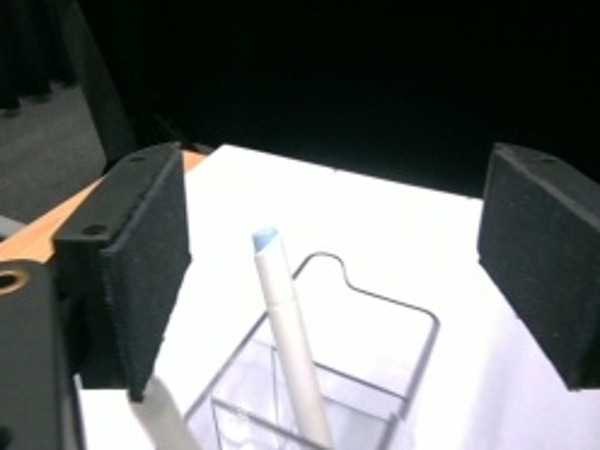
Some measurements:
(1) Need depth of the spot at x=102, y=335 from the camera. Use a full sentence.
Solution: The range from the camera to the spot at x=102, y=335 is 0.079 metres.
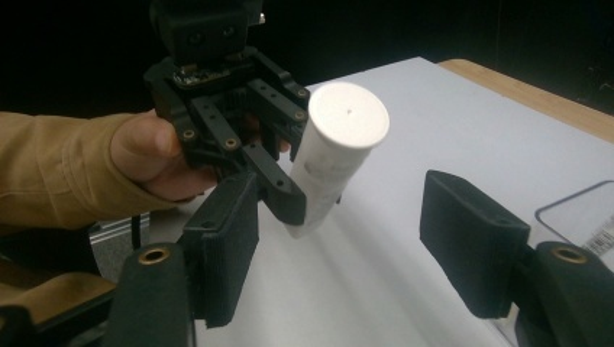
(2) Need depth of the spot at x=319, y=18 from the camera. Use a full sentence.
Solution: The range from the camera to the spot at x=319, y=18 is 1.036 metres.
